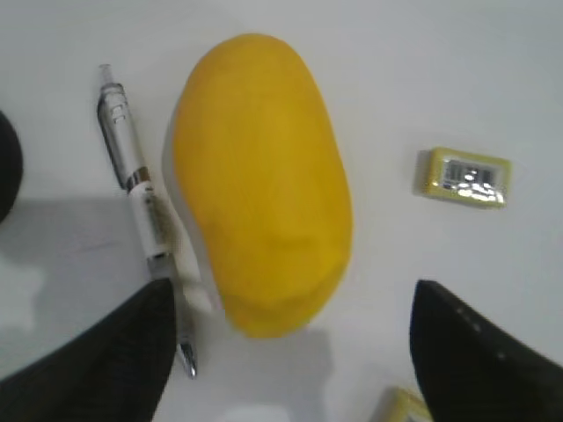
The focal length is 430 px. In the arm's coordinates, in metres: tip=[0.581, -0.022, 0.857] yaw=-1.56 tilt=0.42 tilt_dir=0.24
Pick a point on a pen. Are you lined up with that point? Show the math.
Pen: at (144, 212)
Where the gripper would land: (297, 287)
Gap right in the image ~ -0.070 m
Gap up in the image ~ 0.027 m
Image right, in the arm's axes = (cos(yaw), sin(yaw)) = (cos(-1.56), sin(-1.56)) = (0.011, -1.000)
Image up, in the arm's axes = (-sin(yaw), cos(yaw)) = (1.000, 0.011)
Move = gap right * image right + gap up * image up = -0.070 * (0.011, -1.000) + 0.027 * (1.000, 0.011) = (0.026, 0.070) m
Target = tip + move = (0.581, -0.022) + (0.026, 0.070) = (0.607, 0.048) m
Distance to move = sqrt(0.026**2 + 0.070**2) = 0.075 m
Lined up (within 0.02 m)? 0.075 >= 0.02, so no
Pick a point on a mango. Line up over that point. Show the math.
Mango: at (259, 175)
Where the gripper would land: (297, 287)
Gap right in the image ~ -0.014 m
Gap up in the image ~ 0.040 m
Image right, in the arm's axes = (cos(yaw), sin(yaw)) = (cos(-1.56), sin(-1.56)) = (0.011, -1.000)
Image up, in the arm's axes = (-sin(yaw), cos(yaw)) = (1.000, 0.011)
Move = gap right * image right + gap up * image up = -0.014 * (0.011, -1.000) + 0.040 * (1.000, 0.011) = (0.040, 0.014) m
Target = tip + move = (0.581, -0.022) + (0.040, 0.014) = (0.621, -0.008) m
Distance to move = sqrt(0.040**2 + 0.014**2) = 0.042 m
Lined up to begin with (within 0.02 m)? 0.042 >= 0.02, so no
